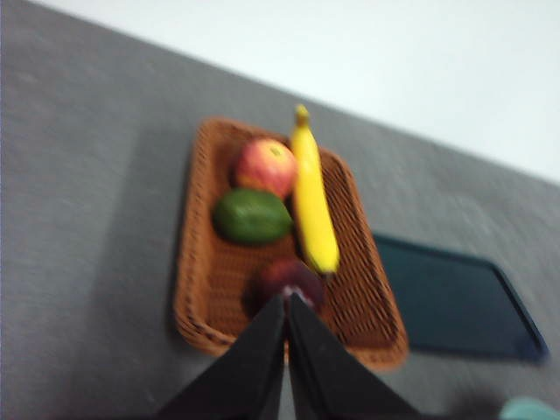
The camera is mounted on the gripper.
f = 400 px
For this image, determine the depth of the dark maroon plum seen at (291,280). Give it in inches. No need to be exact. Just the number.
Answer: 13
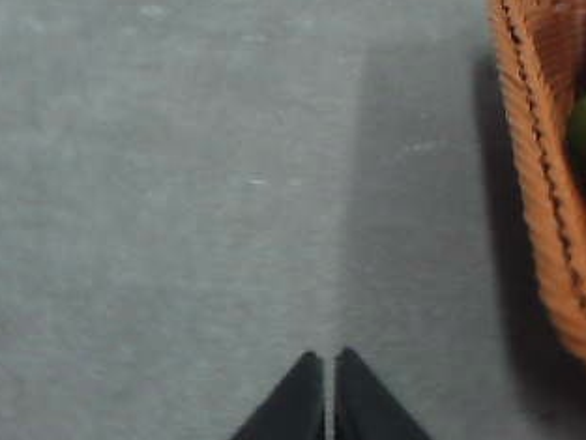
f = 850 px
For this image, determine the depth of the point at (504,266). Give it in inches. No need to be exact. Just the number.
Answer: 13
